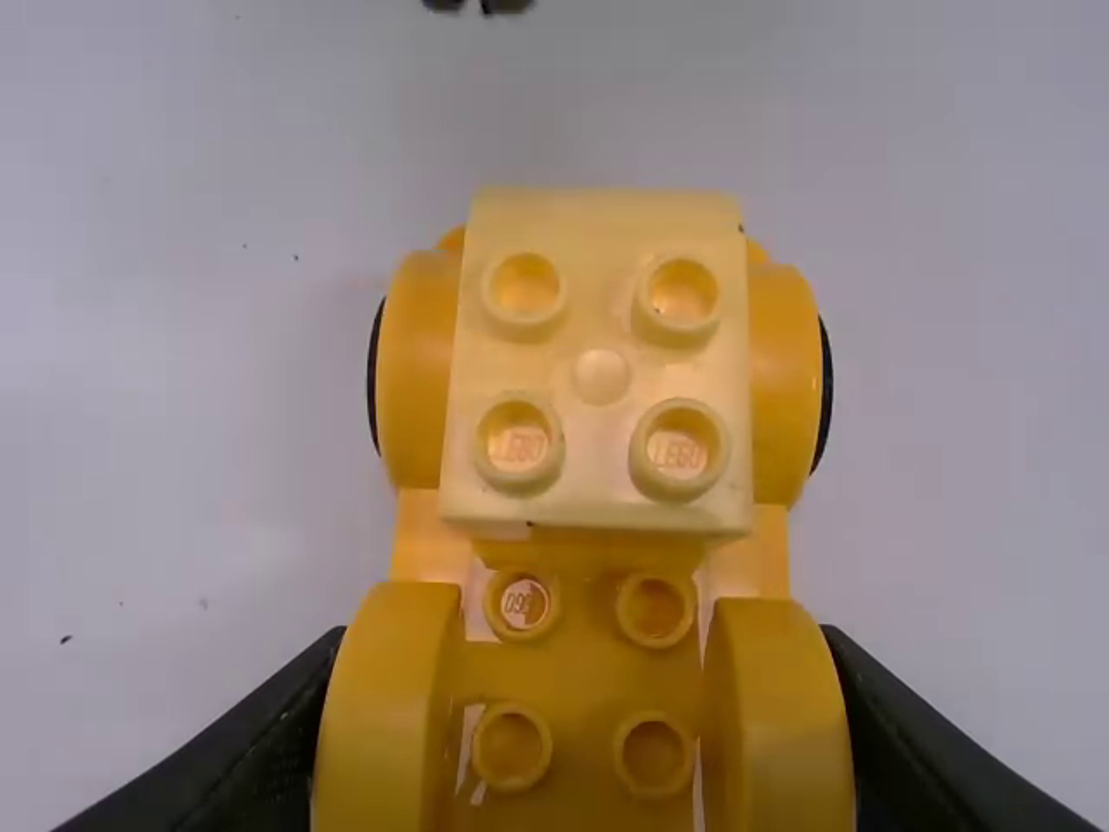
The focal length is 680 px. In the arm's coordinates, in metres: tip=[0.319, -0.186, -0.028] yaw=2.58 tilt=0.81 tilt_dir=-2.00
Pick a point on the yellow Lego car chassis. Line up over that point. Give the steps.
Yellow Lego car chassis: at (584, 692)
Going straight down, the gripper lands at: (581, 667)
Error right in the image ≈ 0.003 m
Error up in the image ≈ -0.003 m
Image right, in the arm's axes = (cos(yaw), sin(yaw)) = (cos(2.58), sin(2.58)) = (-0.846, 0.533)
Image up, in the arm's axes = (-sin(yaw), cos(yaw)) = (-0.533, -0.846)
Move = error right * image right + error up * image up = 0.003 * (-0.846, 0.533) + (-0.003) * (-0.533, -0.846) = (-0.001, 0.004) m
Target = tip + move = (0.319, -0.186) + (-0.001, 0.004) = (0.318, -0.182) m
Length of the move = sqrt((-0.001)^2 + 0.004^2) = 0.004 m
Lined up to begin with (within 0.02 m)? 0.004 < 0.02, so yes
